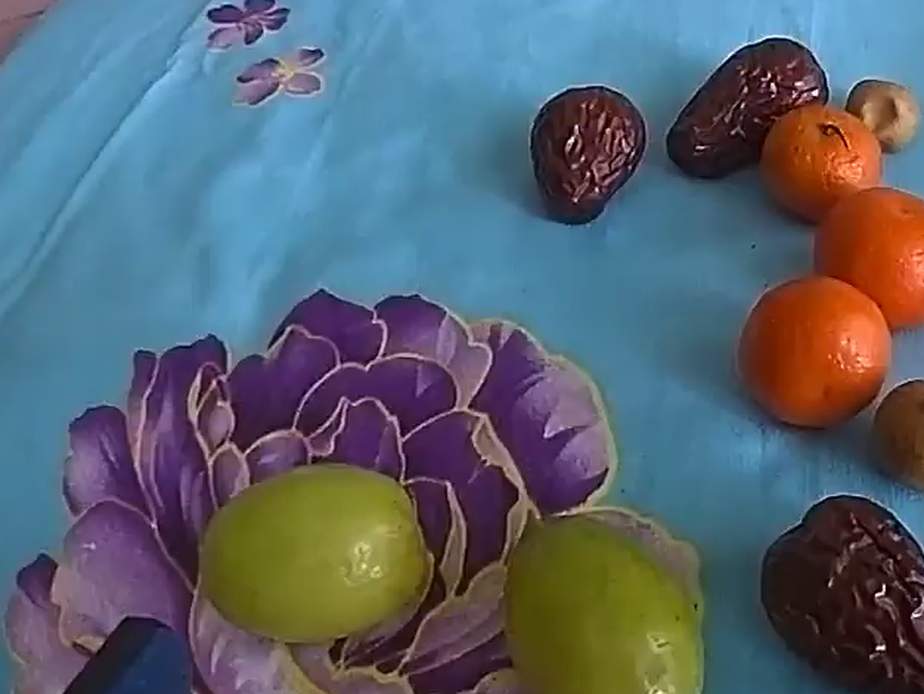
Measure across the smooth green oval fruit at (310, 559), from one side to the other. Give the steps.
Actual span ≈ 3.8 cm
Edges: (281, 472), (337, 639)
Span in pixels = √((337 - 281)² + (639 - 472)²) = 176 px
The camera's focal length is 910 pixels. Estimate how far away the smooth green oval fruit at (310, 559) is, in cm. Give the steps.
Depth = focal length · actual span / span in pixels = 910 · 3.8 / 176 = 19.6 cm
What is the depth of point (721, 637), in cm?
18.5
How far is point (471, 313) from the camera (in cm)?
25.3
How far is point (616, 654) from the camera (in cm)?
16.1
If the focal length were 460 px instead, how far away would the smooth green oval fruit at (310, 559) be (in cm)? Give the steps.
Depth = focal length · actual span / span in pixels = 460 · 3.8 / 176 = 9.9 cm
